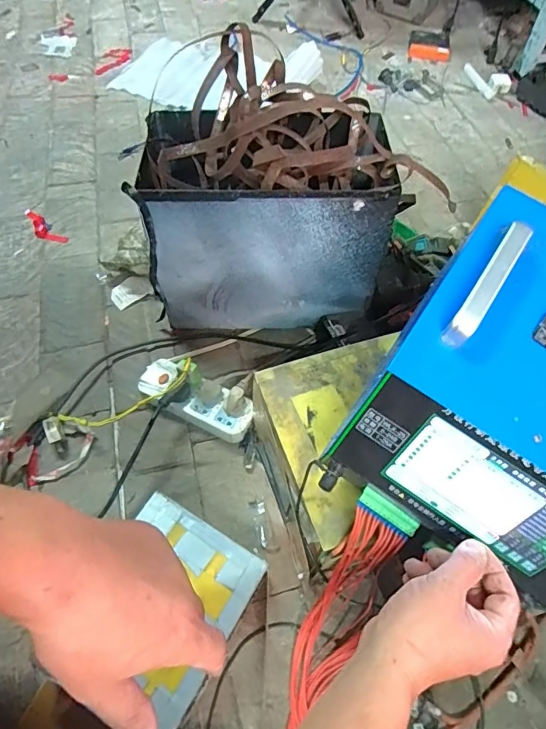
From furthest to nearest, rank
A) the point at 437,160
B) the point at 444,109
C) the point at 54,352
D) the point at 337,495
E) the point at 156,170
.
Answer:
the point at 444,109 → the point at 437,160 → the point at 54,352 → the point at 156,170 → the point at 337,495

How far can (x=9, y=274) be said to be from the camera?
91.7 centimetres

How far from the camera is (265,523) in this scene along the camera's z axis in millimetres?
659

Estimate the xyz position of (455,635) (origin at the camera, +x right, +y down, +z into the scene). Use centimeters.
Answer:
(13.5, 20.1, 34.0)

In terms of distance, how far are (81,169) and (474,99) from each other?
3.606 feet

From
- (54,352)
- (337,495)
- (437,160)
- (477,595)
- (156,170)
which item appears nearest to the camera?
(477,595)

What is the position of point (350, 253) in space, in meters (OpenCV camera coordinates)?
(0.117, -0.168, 0.694)

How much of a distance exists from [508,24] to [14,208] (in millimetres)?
1615

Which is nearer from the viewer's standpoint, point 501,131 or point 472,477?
point 472,477

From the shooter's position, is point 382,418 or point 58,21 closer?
point 382,418

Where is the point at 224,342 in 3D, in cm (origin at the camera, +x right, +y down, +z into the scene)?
(-8.8, -3.9, 82.7)

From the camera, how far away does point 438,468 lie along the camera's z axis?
16.02 inches

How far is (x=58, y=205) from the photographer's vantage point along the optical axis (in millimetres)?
1029

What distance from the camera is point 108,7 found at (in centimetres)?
144.4

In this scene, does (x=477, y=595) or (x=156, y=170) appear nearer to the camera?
(x=477, y=595)

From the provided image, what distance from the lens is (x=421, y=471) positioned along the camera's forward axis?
0.416 meters

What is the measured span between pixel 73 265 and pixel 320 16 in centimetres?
126.0

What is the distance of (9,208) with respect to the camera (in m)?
1.010

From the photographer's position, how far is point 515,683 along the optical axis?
0.563 meters

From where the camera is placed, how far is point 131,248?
2.835 feet

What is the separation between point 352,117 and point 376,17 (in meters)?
1.147

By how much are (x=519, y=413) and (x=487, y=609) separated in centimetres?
16.3

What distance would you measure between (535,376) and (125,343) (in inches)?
25.86
